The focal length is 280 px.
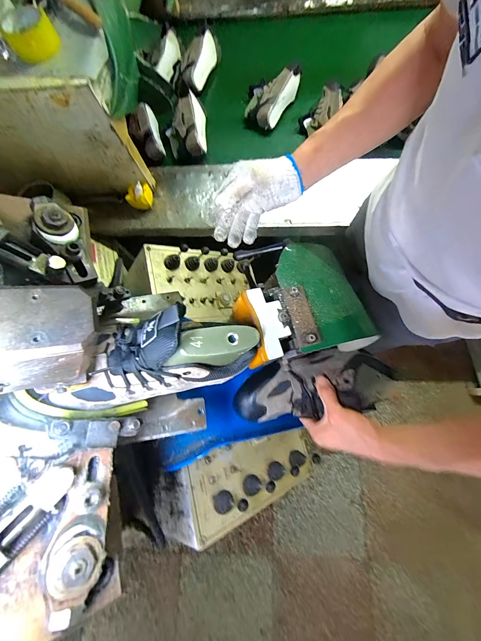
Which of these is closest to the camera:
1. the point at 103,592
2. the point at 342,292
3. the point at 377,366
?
the point at 103,592

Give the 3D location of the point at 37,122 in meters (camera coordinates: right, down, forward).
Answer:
(-0.471, -0.466, 0.623)

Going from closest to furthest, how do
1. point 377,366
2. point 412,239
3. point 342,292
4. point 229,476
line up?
1. point 412,239
2. point 342,292
3. point 377,366
4. point 229,476

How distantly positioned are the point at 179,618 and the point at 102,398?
1399 millimetres

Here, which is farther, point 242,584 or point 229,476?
point 242,584

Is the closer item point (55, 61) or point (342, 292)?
point (342, 292)

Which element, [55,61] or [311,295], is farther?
[55,61]

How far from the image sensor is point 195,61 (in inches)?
36.53

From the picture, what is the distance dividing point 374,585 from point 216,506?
42.29 inches

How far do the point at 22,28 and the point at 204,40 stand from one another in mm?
680

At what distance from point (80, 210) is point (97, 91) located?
0.389m

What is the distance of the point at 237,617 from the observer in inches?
49.04

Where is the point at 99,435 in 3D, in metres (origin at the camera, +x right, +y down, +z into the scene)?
(-0.145, 0.116, 0.311)

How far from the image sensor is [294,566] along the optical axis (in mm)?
1245

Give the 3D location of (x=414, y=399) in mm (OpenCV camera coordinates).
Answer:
(802, 350, 1301)

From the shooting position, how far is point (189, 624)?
1238 millimetres

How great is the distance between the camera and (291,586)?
1.234 metres

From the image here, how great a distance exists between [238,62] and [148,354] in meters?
1.281

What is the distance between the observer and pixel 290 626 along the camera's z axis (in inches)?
47.64

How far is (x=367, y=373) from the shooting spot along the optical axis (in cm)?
49.1

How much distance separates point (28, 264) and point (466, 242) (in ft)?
1.467

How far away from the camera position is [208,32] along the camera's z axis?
932mm

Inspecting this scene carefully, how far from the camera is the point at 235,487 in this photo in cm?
64.2
